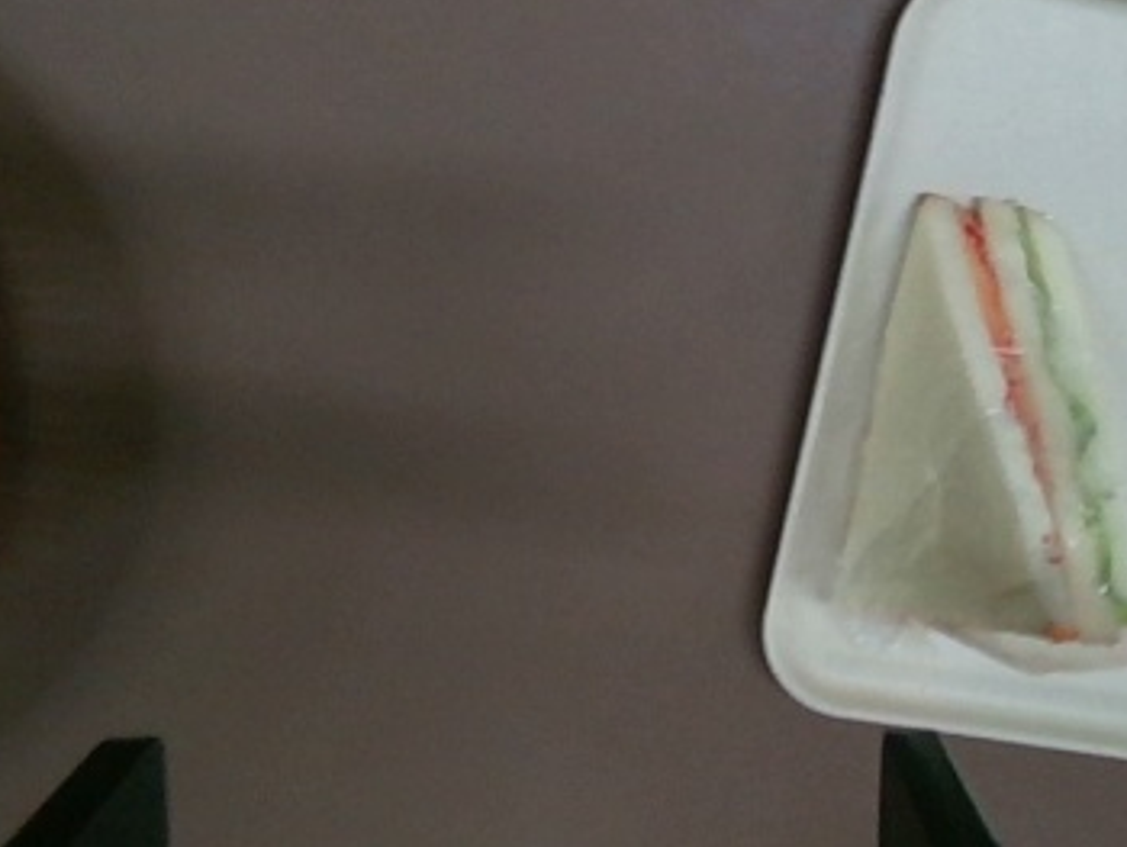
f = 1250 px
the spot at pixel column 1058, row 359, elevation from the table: 4.4 cm
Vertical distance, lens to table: 41.4 cm
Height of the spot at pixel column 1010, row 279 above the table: 2.3 cm
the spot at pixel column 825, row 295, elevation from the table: 0.0 cm
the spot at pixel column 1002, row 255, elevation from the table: 1.6 cm
